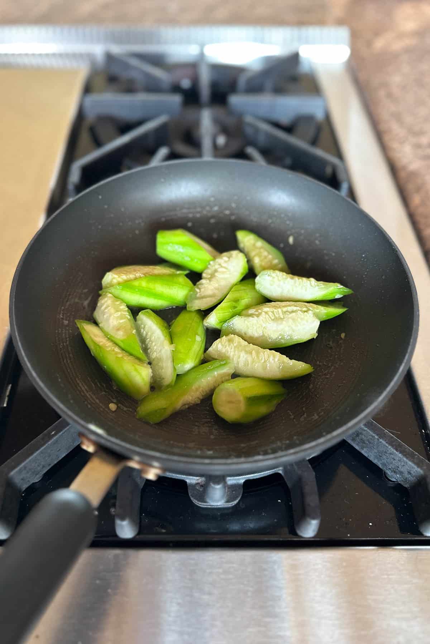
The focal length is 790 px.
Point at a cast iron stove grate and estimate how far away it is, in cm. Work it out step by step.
Position in the image: (202, 118)
Edge pixels: (82, 116), (326, 122)
Apparent span = sqrt((326 - 82)^2 + (122 - 116)^2) = 244 px
Actual span ≈ 26.8 cm
Distance = focal length * actual span / apparent span = 790 * 26.8 / 244 = 86.8 cm
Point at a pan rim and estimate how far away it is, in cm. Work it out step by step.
Position in the image: (212, 461)
Edge pixels: (22, 364), (405, 371)
Apparent span = sqrt((405 - 22)^2 + (371 - 364)^2) = 383 px
Actual span ≈ 24.1 cm
Distance = focal length * actual span / apparent span = 790 * 24.1 / 383 = 49.7 cm
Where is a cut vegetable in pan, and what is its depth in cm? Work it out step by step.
Position in the image: (256, 360)
Edge pixels: (209, 347), (309, 373)
Apparent span = sqrt((309 - 209)^2 + (373 - 347)^2) = 103 px
Actual span ≈ 7.8 cm
Distance = focal length * actual span / apparent span = 790 * 7.8 / 103 = 59.8 cm
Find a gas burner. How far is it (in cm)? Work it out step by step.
Position in the image: (218, 135)
Edge pixels: (170, 131), (242, 134)
Apparent span = sqrt((242 - 170)^2 + (134 - 131)^2) = 72 px
Actual span ≈ 7.8 cm
Distance = focal length * actual span / apparent span = 790 * 7.8 / 72 = 85.6 cm
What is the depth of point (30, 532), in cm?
45.7
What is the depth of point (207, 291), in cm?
66.2
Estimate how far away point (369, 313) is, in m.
0.632
